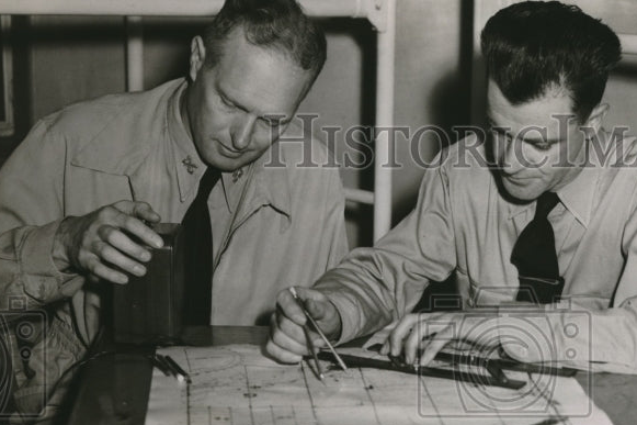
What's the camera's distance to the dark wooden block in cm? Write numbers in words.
two hundred twenty-nine centimetres
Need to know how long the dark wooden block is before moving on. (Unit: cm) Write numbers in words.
sixteen centimetres
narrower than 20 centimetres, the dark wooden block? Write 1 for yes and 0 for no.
1
